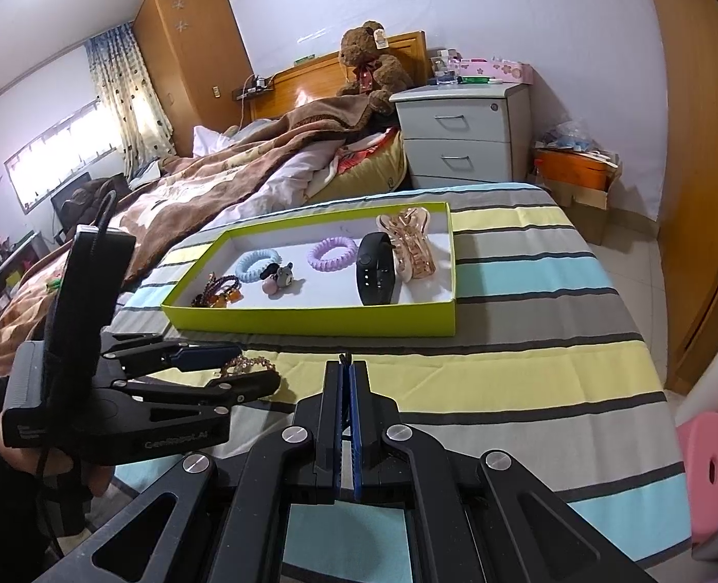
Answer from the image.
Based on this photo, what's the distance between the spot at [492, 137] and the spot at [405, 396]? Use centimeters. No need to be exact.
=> 90 centimeters.
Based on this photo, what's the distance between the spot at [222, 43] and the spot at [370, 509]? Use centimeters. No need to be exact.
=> 260 centimeters.
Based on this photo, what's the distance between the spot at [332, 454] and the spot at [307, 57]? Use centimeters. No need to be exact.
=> 210 centimeters.
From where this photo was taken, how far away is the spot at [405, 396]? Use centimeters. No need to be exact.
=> 19 centimeters.
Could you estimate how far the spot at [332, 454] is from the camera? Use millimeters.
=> 73 millimeters.
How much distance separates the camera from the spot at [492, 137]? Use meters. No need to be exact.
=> 0.82 meters.
